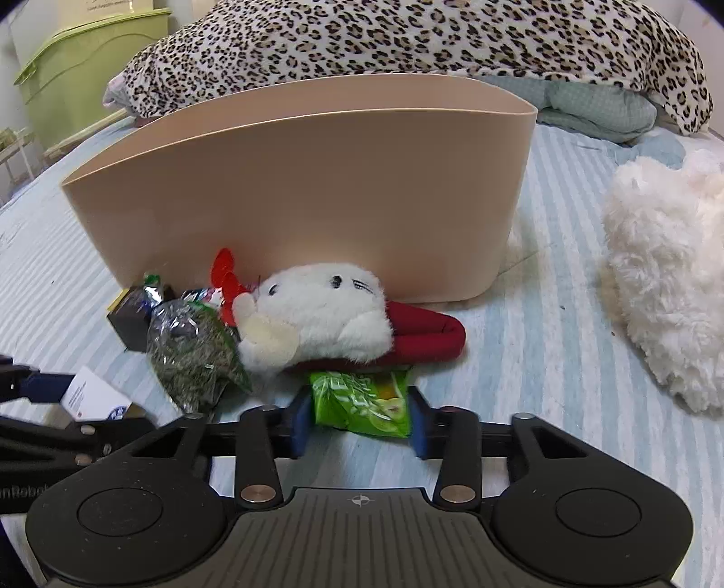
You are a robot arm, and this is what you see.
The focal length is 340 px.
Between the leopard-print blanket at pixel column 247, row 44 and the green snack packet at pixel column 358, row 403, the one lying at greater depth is the leopard-print blanket.
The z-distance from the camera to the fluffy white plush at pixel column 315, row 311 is 14.4 centimetres.
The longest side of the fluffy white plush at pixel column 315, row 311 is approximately 6.9 centimetres.
